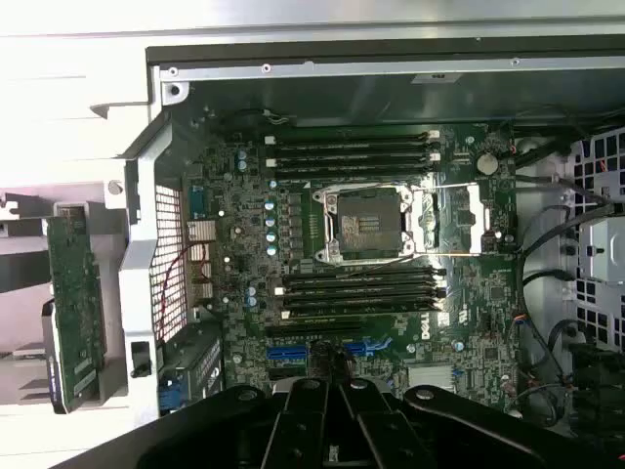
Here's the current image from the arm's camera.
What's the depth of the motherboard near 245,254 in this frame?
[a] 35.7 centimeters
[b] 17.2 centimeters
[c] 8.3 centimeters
a
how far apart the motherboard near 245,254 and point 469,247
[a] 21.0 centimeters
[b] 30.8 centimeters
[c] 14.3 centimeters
a
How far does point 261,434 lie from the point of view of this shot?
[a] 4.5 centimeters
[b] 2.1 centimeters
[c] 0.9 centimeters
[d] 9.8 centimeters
d
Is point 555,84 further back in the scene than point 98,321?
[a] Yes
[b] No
b
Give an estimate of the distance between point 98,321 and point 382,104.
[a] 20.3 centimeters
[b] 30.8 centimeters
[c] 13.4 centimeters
b
